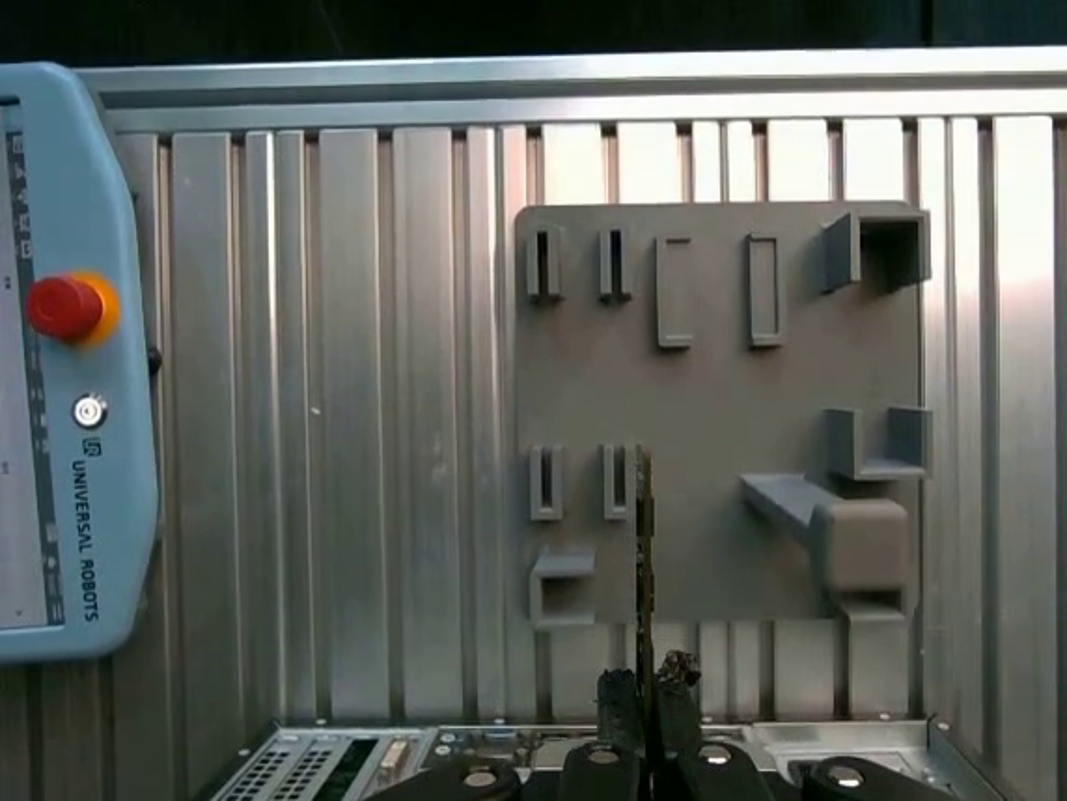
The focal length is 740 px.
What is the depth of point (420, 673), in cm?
38.9
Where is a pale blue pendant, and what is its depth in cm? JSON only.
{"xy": [56, 406], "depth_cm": 35.5}
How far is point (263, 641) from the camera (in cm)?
39.1
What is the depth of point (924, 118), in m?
0.385
